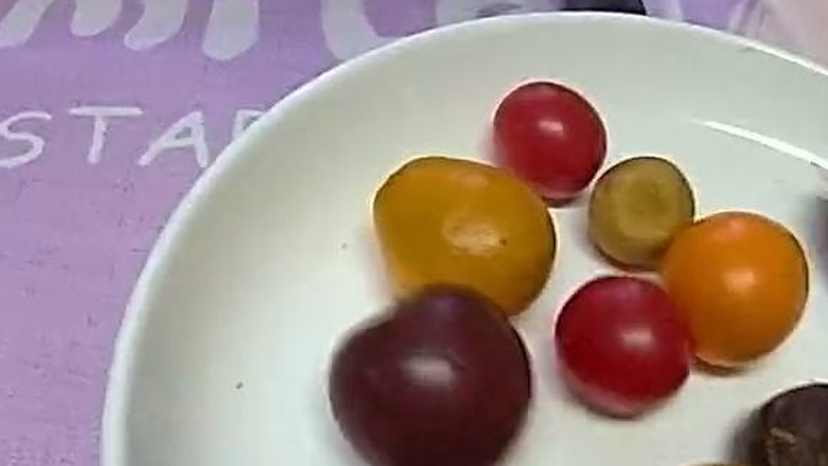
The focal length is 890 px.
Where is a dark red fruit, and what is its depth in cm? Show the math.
Location: (427, 391)
Endpoints: (353, 445), (520, 340)
Size in pixels = √((520 - 353)² + (445 - 340)²) = 197 px
Actual size ≈ 3.6 cm
Distance from the camera = focal length · actual size / size in pixels = 890 · 3.6 / 197 = 16.3 cm
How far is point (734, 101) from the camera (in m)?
0.247
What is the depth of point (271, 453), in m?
0.178
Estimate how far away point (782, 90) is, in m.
0.245
